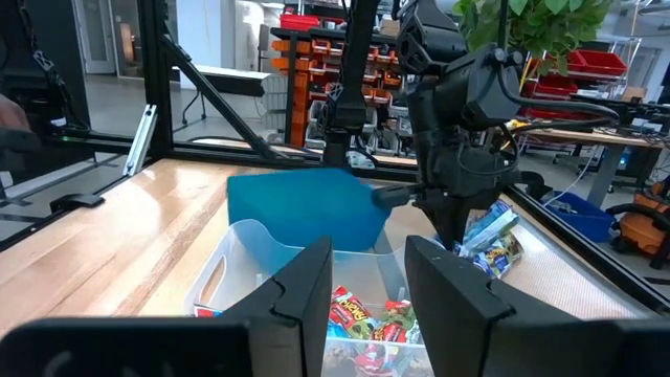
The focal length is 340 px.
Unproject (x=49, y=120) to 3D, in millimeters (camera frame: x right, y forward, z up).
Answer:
(-572, 664, 136)

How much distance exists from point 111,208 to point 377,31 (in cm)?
188.6

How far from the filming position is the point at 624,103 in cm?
255.9

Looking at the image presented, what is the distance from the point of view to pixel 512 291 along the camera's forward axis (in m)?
0.07

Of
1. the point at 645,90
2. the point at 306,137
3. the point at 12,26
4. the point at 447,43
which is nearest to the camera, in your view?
the point at 447,43

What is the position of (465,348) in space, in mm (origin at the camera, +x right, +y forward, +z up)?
(26, 68, -32)

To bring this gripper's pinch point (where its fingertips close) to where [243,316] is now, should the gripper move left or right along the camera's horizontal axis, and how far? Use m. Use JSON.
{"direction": "left", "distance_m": 0.026}

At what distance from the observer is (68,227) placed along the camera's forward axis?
0.41 meters

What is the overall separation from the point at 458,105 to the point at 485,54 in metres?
0.05

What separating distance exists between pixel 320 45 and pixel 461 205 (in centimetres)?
206.6

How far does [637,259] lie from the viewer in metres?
1.96

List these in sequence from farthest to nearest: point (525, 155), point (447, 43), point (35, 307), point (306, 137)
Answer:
point (525, 155) → point (306, 137) → point (447, 43) → point (35, 307)

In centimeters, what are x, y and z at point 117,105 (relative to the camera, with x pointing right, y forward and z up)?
(-225.1, 342.9, 86.2)

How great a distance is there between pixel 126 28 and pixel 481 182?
5.07m

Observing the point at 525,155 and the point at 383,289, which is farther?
the point at 525,155

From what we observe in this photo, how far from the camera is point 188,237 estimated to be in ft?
1.38

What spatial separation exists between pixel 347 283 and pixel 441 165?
0.16m

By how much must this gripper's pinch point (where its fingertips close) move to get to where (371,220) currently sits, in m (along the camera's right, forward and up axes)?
(0.030, 0.309, -0.020)

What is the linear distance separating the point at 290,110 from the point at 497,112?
2150 mm

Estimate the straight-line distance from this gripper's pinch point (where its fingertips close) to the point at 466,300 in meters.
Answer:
0.04

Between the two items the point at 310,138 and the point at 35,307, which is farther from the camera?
the point at 310,138

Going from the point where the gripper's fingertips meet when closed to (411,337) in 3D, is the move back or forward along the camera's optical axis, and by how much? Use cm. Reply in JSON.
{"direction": "forward", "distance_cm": 14.0}

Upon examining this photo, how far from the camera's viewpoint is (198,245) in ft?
1.33

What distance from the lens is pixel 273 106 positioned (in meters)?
2.60

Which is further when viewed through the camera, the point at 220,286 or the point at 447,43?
the point at 447,43

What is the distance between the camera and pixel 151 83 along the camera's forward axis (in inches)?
25.03

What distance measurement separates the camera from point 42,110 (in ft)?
2.13
